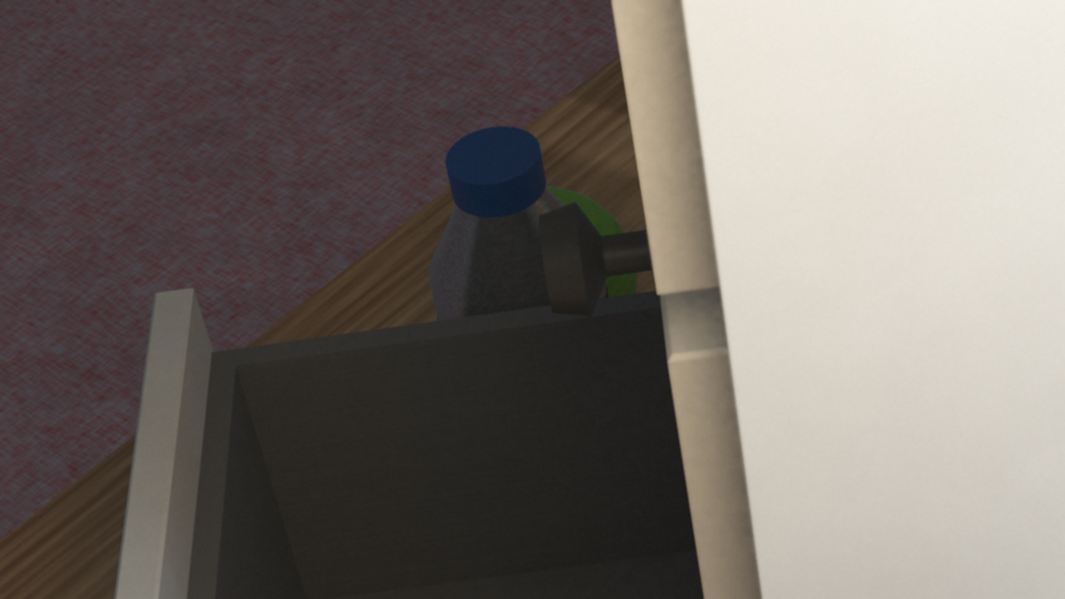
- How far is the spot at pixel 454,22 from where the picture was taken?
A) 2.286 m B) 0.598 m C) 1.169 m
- A)
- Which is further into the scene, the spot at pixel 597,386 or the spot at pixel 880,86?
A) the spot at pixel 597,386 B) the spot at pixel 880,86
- A)
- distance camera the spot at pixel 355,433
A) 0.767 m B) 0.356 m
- A)
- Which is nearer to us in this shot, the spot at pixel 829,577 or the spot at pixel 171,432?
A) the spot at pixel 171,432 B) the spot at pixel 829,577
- B)
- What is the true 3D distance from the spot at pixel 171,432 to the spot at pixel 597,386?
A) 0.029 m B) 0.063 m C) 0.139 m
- C)
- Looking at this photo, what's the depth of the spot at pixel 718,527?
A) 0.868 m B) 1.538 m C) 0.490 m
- C)
